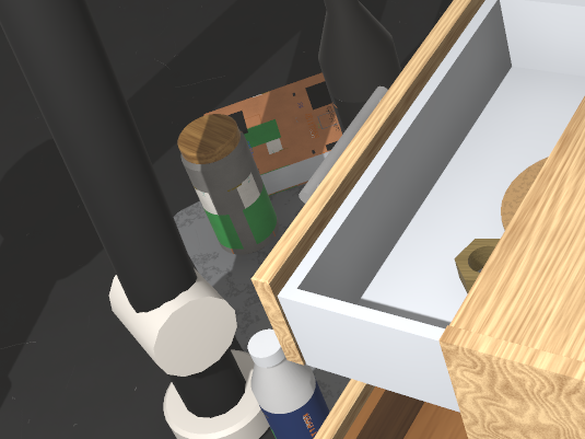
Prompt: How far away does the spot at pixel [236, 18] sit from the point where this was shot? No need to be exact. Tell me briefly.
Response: It's roughly 5 ft from the lens.

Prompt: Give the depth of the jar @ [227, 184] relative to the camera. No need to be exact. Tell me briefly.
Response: Roughly 4 ft from the viewpoint.

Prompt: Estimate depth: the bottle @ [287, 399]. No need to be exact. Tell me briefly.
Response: Estimated at 3 ft.

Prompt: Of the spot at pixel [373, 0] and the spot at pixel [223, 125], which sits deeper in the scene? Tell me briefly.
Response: Probably the spot at pixel [373, 0].

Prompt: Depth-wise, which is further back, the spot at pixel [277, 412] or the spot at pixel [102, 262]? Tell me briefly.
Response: The spot at pixel [102, 262] sits farther back.

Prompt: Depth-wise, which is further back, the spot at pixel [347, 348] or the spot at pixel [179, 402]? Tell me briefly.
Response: The spot at pixel [179, 402] is deeper.

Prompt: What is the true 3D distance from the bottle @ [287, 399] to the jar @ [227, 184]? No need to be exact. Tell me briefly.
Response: About 1 ft.

